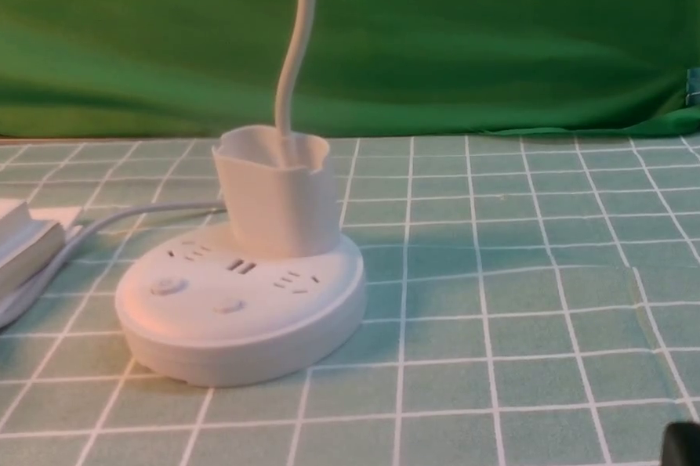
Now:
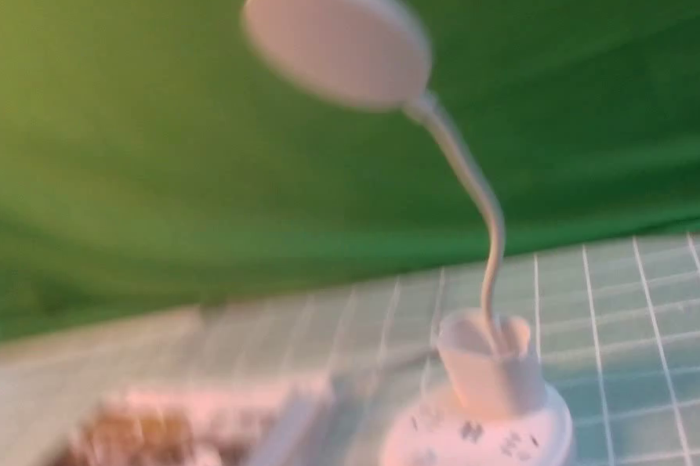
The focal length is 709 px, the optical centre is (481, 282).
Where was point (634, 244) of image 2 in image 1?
[465, 142]
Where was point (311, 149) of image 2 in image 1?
out of view
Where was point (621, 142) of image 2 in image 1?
[467, 28]
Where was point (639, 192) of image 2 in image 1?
[477, 89]
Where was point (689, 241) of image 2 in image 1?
[520, 145]
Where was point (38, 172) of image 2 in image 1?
out of view
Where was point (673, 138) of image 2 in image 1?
[521, 35]
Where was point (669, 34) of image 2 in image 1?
out of view
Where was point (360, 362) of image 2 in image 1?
[123, 208]
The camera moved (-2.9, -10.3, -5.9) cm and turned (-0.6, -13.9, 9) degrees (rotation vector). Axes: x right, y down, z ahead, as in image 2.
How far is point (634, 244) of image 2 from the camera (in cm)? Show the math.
Same point in image 1: (465, 142)
Lens distortion: small
With the camera's turn undone = (465, 142) rotated by (0.6, 13.9, -9) degrees = (616, 122)
Parallax in y = 122 - 244 = -122 px
Pixels from centre = 122 - 282 = -160 px
Depth = (focal length * move down - pixels from centre * move ahead) / parallax = (709 * (-10.3) - (-160) * (-5.9)) / (-122) = (-7302.7 - 944) / (-122) = -8246.7 / (-122) = 67.6 cm
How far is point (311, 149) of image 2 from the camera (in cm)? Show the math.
Same point in image 1: out of view, so can't triangulate
Estimated depth ~ 68.8 cm
